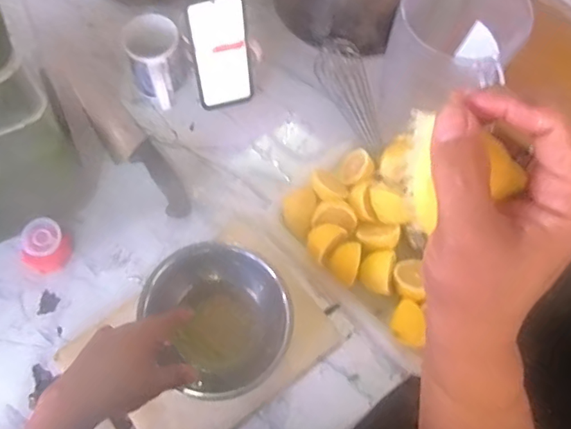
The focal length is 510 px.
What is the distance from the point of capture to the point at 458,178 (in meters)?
0.214

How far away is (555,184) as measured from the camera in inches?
8.65

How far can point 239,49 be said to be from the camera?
0.705 meters

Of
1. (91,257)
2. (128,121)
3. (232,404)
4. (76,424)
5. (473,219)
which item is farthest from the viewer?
(128,121)

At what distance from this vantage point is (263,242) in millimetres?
682

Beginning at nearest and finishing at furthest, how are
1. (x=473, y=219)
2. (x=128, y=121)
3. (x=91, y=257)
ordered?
1. (x=473, y=219)
2. (x=91, y=257)
3. (x=128, y=121)

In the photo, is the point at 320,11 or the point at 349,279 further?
the point at 320,11

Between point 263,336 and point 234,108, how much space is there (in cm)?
34.3

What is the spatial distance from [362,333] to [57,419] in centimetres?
37.9

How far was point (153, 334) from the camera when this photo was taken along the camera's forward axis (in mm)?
457

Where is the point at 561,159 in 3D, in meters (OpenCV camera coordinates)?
(0.108, -0.022, 0.216)

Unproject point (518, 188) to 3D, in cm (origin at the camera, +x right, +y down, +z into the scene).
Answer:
(10.2, -1.2, 23.8)

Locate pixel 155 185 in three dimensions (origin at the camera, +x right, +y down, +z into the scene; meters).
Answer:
(-0.184, -0.041, 0.702)

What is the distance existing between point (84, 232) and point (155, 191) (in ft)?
0.363

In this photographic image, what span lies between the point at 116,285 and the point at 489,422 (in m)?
0.501

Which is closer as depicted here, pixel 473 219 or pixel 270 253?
pixel 473 219

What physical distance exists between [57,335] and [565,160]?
1.981 feet

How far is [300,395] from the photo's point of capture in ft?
2.034

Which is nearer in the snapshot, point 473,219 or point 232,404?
point 473,219

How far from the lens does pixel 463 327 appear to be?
251mm

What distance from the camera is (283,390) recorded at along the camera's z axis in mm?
618

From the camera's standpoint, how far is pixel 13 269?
25.41 inches

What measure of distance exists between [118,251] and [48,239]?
3.59 inches
